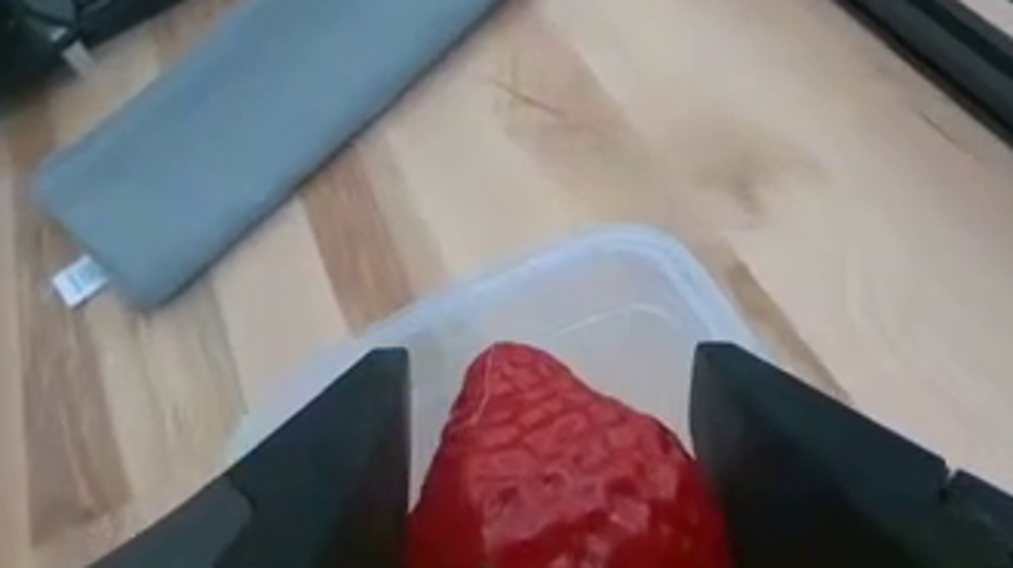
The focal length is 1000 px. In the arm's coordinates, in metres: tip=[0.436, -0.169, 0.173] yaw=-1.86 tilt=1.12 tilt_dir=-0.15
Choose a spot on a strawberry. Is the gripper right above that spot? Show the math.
Strawberry: pixel (566, 508)
Spot straight below the gripper: (555, 380)
Offset right in the picture ≈ 0.003 m
Offset up in the picture ≈ -0.020 m
Picture right, in the arm's axes = (cos(yaw), sin(yaw)) = (cos(-1.86), sin(-1.86)) = (-0.285, -0.958)
Picture up, in the arm's axes = (-sin(yaw), cos(yaw)) = (0.958, -0.285)
Move = offset right × picture right + offset up × picture up = 0.003 × (-0.285, -0.958) + (-0.020) × (0.958, -0.285) = (-0.020, 0.003) m
Goal = tip + move = (0.436, -0.169) + (-0.020, 0.003) = (0.416, -0.166) m
Length of the move = √((-0.020)² + 0.003²) = 0.02022 m
Lined up (within 0.02 m)? 0.02022 ≥ 0.02, so no
